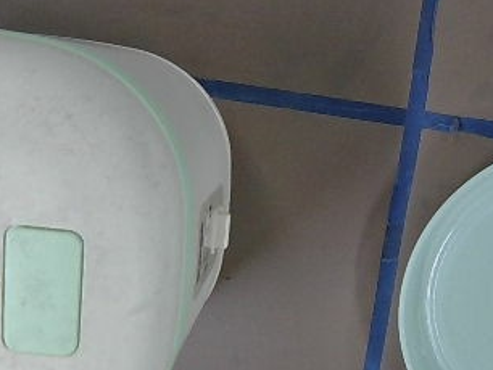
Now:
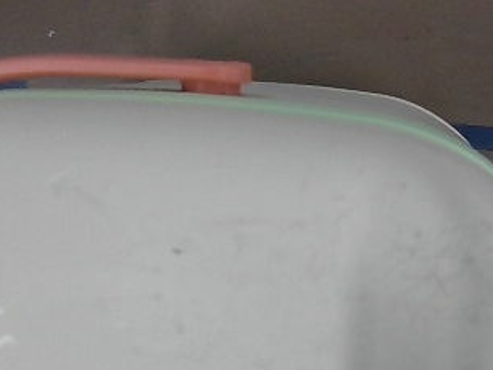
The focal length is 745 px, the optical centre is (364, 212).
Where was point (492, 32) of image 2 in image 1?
[238, 11]
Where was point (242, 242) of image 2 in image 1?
out of view
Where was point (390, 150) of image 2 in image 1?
[31, 52]
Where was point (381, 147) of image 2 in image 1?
[25, 50]
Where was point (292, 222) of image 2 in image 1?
out of view
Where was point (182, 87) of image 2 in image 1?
out of view
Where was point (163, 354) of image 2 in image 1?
out of view
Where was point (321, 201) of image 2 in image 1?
out of view
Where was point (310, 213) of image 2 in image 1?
out of view
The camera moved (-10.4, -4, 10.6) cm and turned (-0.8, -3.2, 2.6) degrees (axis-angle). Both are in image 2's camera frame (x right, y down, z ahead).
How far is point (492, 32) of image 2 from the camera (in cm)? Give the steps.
Same point in image 1: (238, 11)
Lens distortion: small
With the camera's turn undone = (238, 11) rotated by (0.8, 3.2, -2.6) degrees = (271, 6)
Parallax in x = 271 − 492 = -221 px
Pixels from centre = 271 − 364 = -93 px
Depth = (focal length × move right − pixels from centre × move ahead) ÷ parallax = (745 × (-10.4) − (-93) × 10.6) ÷ (-221) = (-7748 − (-985.8)) ÷ (-221) = -6762.2 ÷ (-221) = 30.6 cm
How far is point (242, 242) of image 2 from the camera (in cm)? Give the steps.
Same point in image 1: out of view, so can't triangulate
Estimated depth ≈ 14.1 cm
